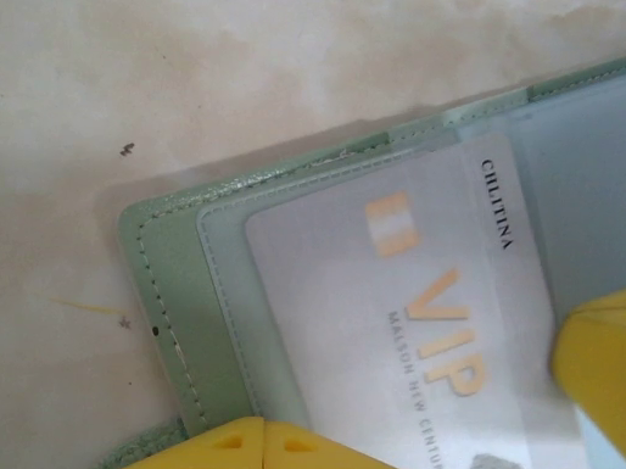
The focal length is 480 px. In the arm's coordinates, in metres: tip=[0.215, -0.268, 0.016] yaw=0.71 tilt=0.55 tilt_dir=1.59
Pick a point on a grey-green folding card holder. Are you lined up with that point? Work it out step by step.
Grey-green folding card holder: at (580, 130)
Spot straight below the gripper: (255, 435)
Error right in the picture ≈ 0.077 m
Error up in the picture ≈ 0.067 m
Picture right, in the arm's axes = (cos(yaw), sin(yaw)) = (cos(0.71), sin(0.71)) = (0.758, 0.652)
Picture up, in the arm's axes = (-sin(yaw), cos(yaw)) = (-0.652, 0.758)
Move = error right × picture right + error up × picture up = 0.077 × (0.758, 0.652) + 0.067 × (-0.652, 0.758) = (0.015, 0.101) m
New position = tip + move = (0.215, -0.268) + (0.015, 0.101) = (0.230, -0.167) m
Length of the move = √(0.015² + 0.101²) = 0.102 m
Lined up (within 0.02 m)? 0.102 ≥ 0.02, so no
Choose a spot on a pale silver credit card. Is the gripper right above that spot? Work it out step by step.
Pale silver credit card: at (404, 284)
Spot straight below the gripper: (255, 435)
Error right in the picture ≈ 0.030 m
Error up in the picture ≈ 0.031 m
Picture right, in the arm's axes = (cos(yaw), sin(yaw)) = (cos(0.71), sin(0.71)) = (0.758, 0.652)
Picture up, in the arm's axes = (-sin(yaw), cos(yaw)) = (-0.652, 0.758)
Move = error right × picture right + error up × picture up = 0.030 × (0.758, 0.652) + 0.031 × (-0.652, 0.758) = (0.003, 0.043) m
New position = tip + move = (0.215, -0.268) + (0.003, 0.043) = (0.218, -0.225) m
Length of the move = √(0.003² + 0.043²) = 0.043 m
Lined up (within 0.02 m)? 0.043 ≥ 0.02, so no
